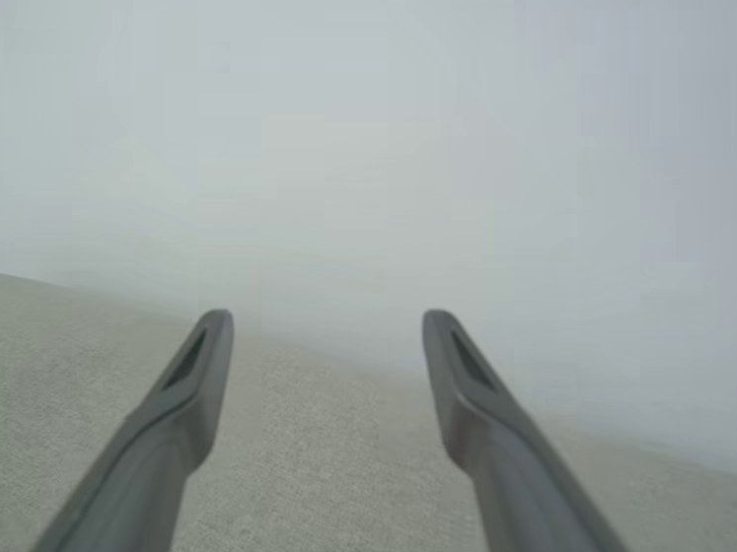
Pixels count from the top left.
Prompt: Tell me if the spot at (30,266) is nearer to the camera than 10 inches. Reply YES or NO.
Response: NO.

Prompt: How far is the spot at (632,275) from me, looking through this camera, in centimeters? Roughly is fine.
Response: Around 52 centimeters.

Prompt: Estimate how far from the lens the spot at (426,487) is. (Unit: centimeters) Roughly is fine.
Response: Around 32 centimeters.

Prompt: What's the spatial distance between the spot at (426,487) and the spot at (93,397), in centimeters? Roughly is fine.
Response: Around 27 centimeters.

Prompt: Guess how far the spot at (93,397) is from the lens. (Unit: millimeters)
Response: Around 368 millimeters.

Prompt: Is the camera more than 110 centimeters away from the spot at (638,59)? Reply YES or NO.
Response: NO.

